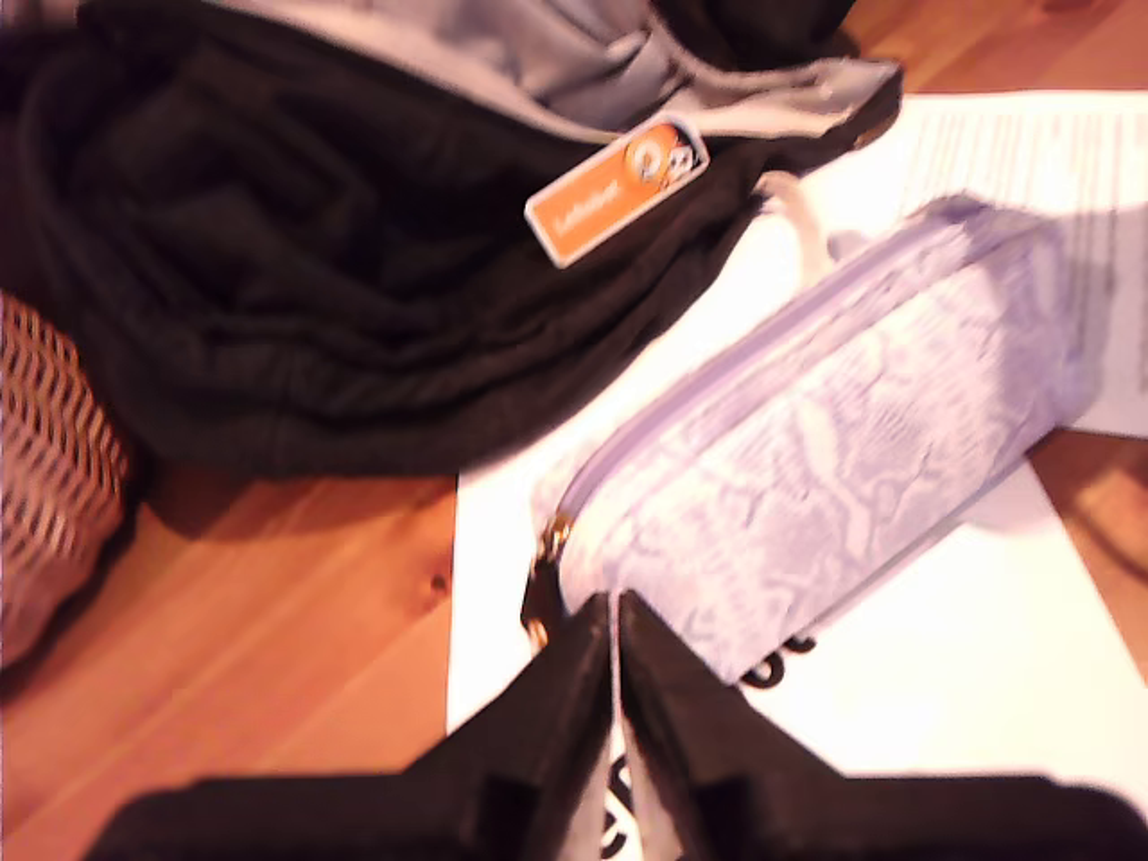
If a gradient fades the image to black at its bottom edge, which of the orange tag seen at [587, 205] or the zipper seen at [544, 610] would be dimmed more?
Answer: the zipper
Is the claim 'the orange tag seen at [587, 205] is nearer the camera than the zipper seen at [544, 610]' false?
Answer: yes
Scanning the photo from top to bottom, which of the zipper seen at [544, 610] or the orange tag seen at [587, 205] would you reach first?
Answer: the orange tag
